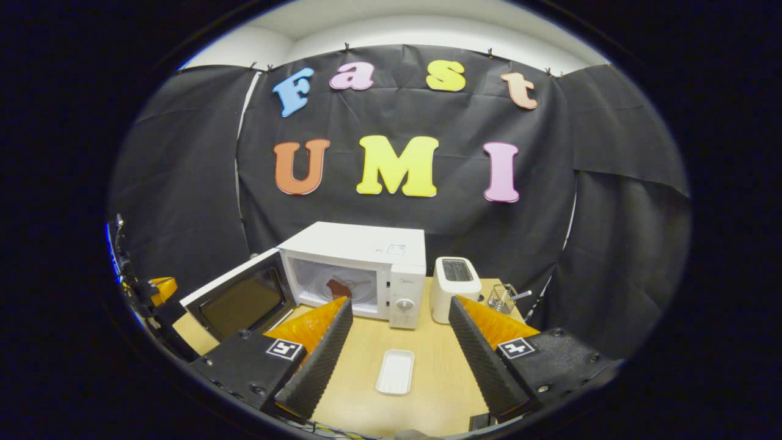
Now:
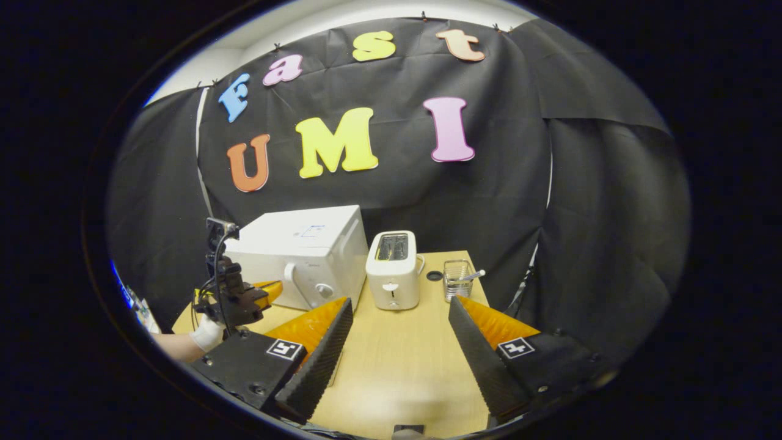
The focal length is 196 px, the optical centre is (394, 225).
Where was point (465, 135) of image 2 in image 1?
[513, 180]
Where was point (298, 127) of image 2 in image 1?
[362, 141]
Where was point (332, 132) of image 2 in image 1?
[397, 154]
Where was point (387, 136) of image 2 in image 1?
[448, 169]
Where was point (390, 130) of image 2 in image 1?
[451, 164]
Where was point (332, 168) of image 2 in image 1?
[392, 190]
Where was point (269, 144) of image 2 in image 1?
[327, 151]
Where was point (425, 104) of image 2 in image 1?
[485, 146]
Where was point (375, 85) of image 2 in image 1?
[443, 117]
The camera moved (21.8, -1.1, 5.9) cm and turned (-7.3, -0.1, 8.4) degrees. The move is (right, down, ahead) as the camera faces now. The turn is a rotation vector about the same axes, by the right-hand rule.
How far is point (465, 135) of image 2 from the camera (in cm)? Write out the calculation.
Same point in image 1: (513, 180)
Lens distortion: too large to triangulate
Estimated depth ≈ 65.0 cm
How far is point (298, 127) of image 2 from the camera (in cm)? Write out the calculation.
Same point in image 1: (362, 141)
Lens distortion: too large to triangulate
Estimated depth ≈ 70.1 cm
